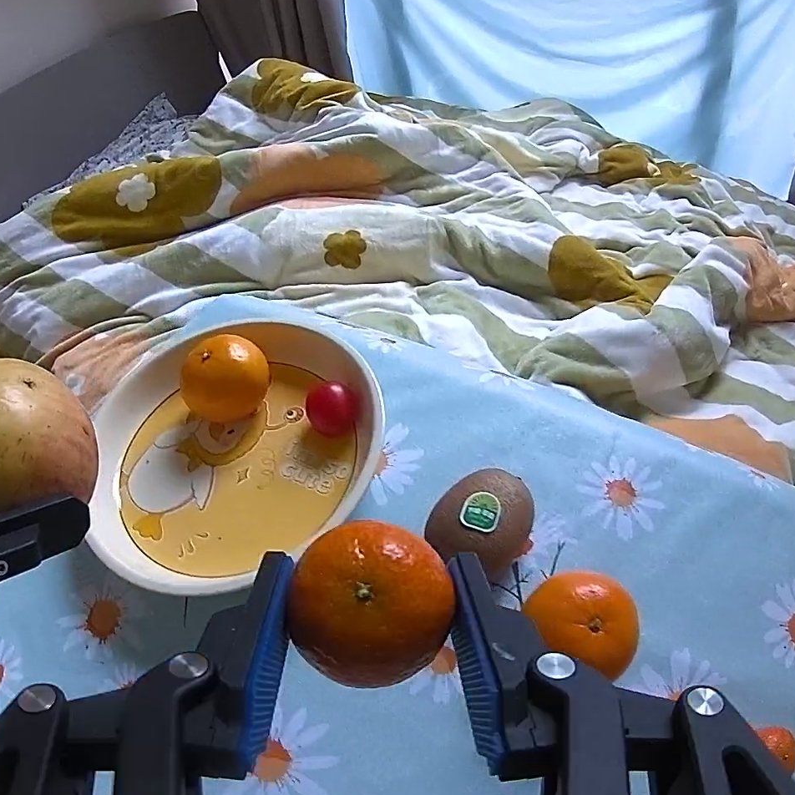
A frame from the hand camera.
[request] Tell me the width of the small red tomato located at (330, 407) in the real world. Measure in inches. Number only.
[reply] 1.2
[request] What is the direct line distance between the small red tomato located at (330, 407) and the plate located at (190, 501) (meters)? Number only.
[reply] 0.104
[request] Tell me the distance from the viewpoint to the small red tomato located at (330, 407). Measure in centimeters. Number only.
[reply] 30.2
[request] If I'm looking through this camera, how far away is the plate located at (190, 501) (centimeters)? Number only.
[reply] 30.2
